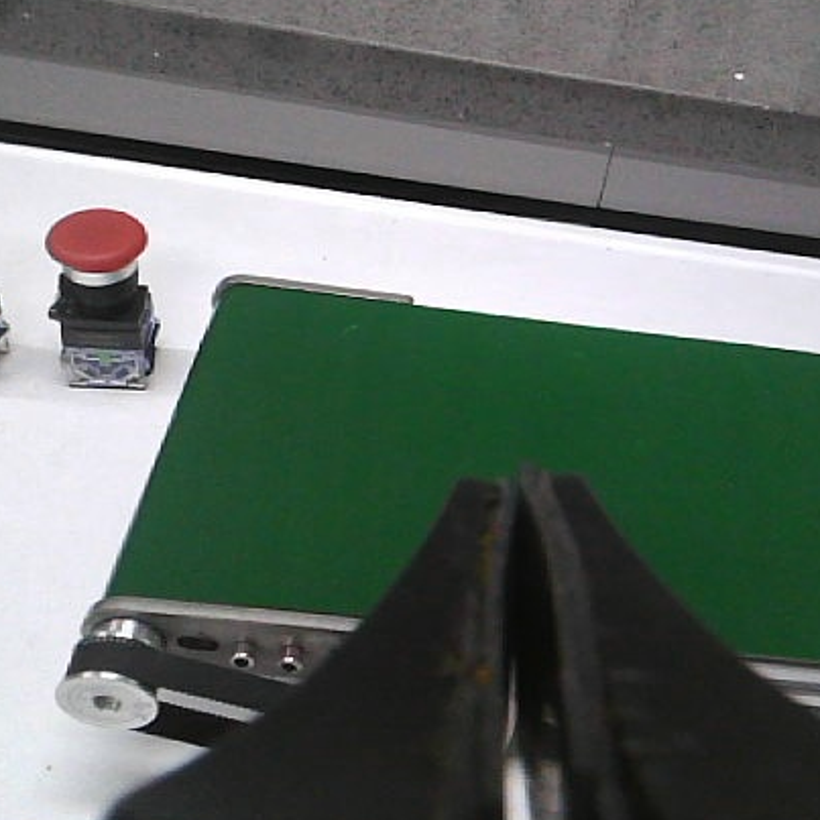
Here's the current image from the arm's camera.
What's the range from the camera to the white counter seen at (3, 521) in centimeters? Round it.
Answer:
39 cm
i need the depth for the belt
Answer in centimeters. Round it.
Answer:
36 cm
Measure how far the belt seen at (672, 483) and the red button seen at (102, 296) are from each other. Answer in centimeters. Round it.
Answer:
24 cm
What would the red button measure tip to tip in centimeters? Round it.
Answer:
8 cm
